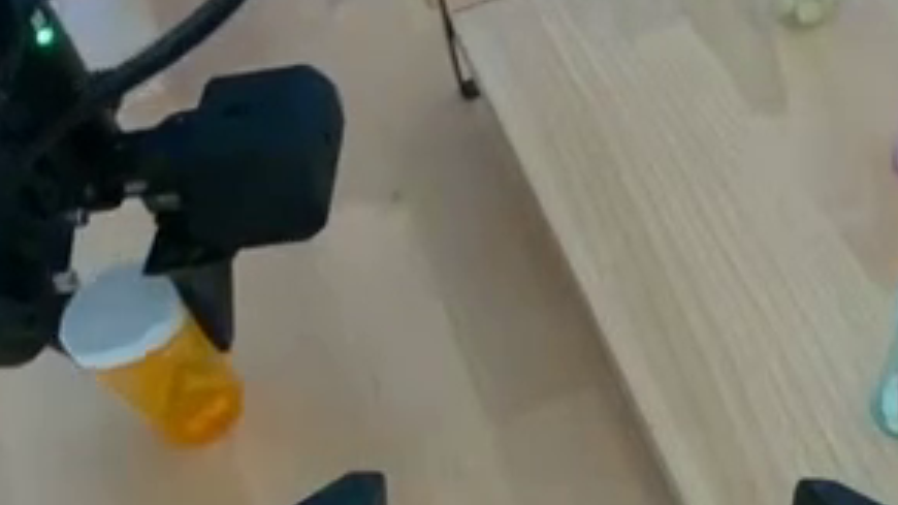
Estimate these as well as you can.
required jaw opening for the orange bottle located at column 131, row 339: 1.5 in
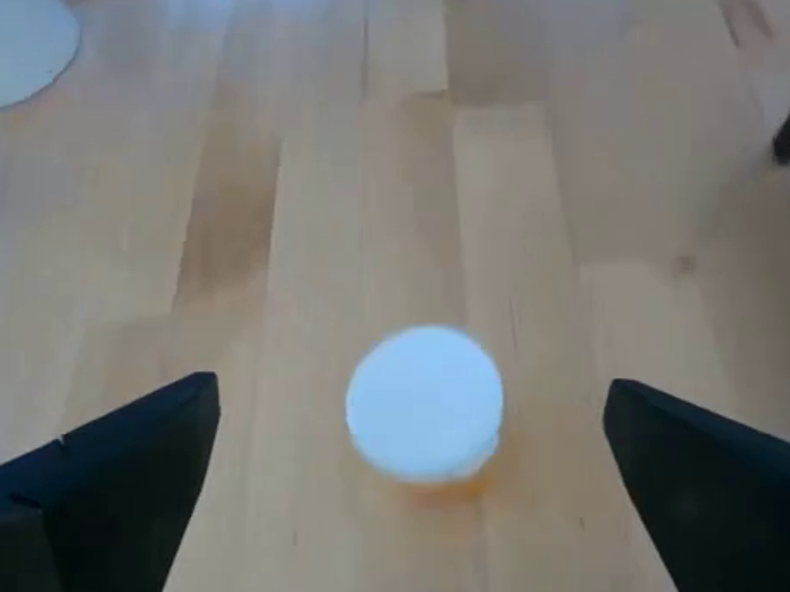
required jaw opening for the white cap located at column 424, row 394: 1.7 in
